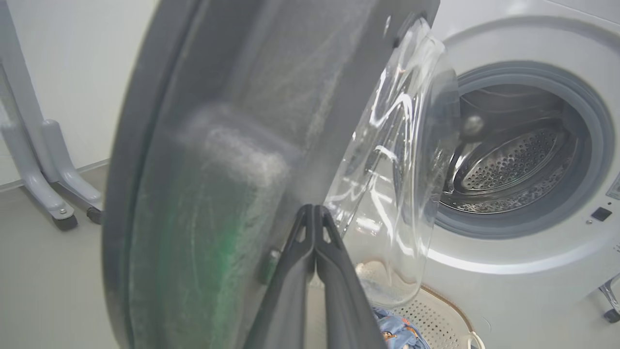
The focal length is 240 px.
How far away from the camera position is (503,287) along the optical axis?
426 mm

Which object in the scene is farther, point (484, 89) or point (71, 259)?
point (71, 259)

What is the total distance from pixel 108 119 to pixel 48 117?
0.413 ft

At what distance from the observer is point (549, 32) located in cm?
26.4

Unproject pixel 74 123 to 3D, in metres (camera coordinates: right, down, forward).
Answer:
(-0.577, -0.108, 0.565)

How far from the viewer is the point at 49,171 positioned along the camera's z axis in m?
0.559

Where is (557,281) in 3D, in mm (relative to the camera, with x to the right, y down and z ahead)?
(422, 195, 381)

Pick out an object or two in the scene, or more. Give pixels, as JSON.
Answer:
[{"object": "door", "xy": [218, 168]}]

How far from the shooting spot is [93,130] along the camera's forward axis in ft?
2.008

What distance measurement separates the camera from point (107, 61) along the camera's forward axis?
22.08 inches

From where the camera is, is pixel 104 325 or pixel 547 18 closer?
pixel 547 18

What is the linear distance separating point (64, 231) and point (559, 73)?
0.962 metres

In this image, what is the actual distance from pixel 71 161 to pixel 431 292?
916 mm

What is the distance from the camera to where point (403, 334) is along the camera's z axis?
44.9cm

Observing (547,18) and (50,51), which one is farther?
(50,51)

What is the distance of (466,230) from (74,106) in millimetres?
896

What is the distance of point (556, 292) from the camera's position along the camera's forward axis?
387mm

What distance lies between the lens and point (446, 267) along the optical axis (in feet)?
1.518
